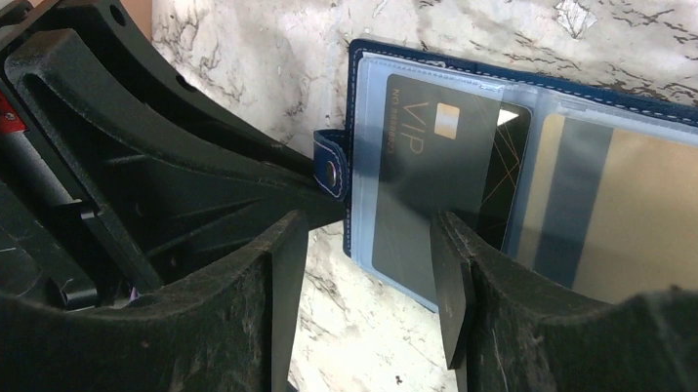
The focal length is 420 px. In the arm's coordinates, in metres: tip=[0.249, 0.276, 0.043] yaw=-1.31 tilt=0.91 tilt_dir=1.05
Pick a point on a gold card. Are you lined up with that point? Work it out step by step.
Gold card: pixel (675, 194)
Spot straight below the gripper: (408, 202)
Error right in the image: about 0.085 m
Error up in the image: about 0.022 m
Image right, in the arm's axes = (cos(yaw), sin(yaw)) = (cos(-1.31), sin(-1.31)) = (0.258, -0.966)
Image up, in the arm's axes = (-sin(yaw), cos(yaw)) = (0.966, 0.258)
Move = error right * image right + error up * image up = 0.085 * (0.258, -0.966) + 0.022 * (0.966, 0.258) = (0.043, -0.076) m
Target = tip + move = (0.249, 0.276) + (0.043, -0.076) = (0.292, 0.200) m
Length of the move = sqrt(0.043^2 + (-0.076)^2) = 0.087 m
Lined up (within 0.02 m)? 0.087 >= 0.02, so no
